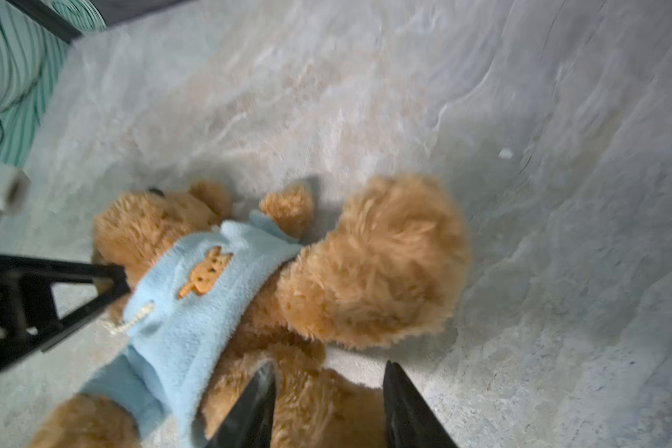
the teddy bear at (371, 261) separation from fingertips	5.3cm
